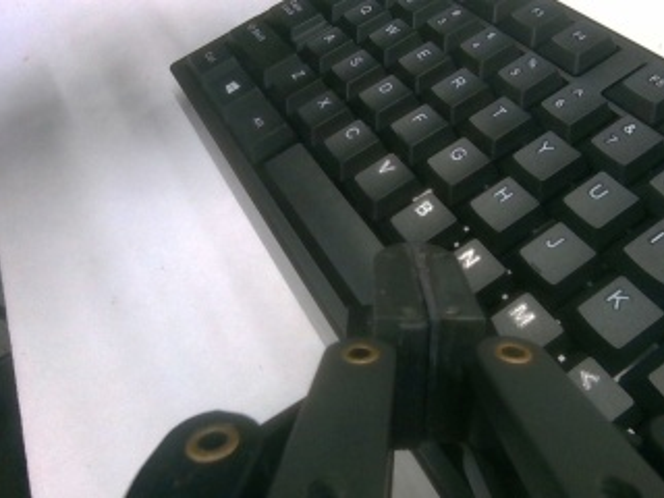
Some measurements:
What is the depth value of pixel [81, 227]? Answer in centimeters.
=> Depth: 17.5 centimeters.
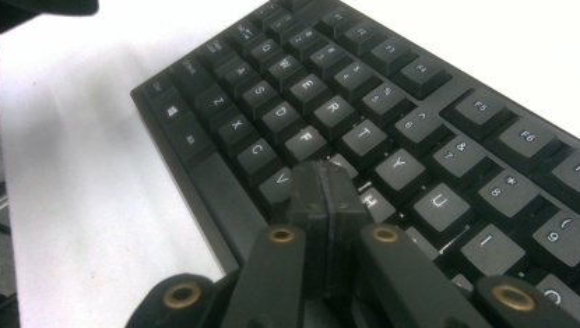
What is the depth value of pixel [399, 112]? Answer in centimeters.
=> Depth: 12.5 centimeters.
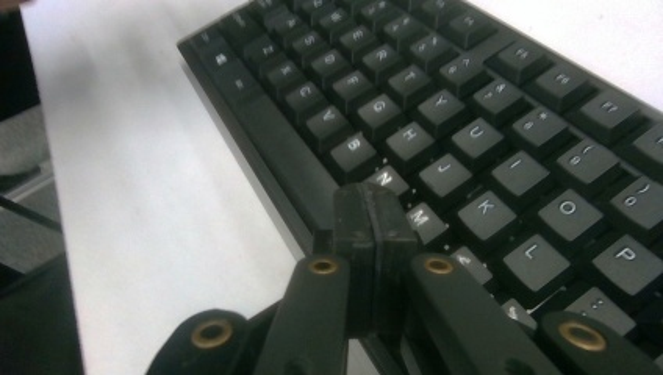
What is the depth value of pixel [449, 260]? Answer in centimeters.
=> Depth: 7.1 centimeters.
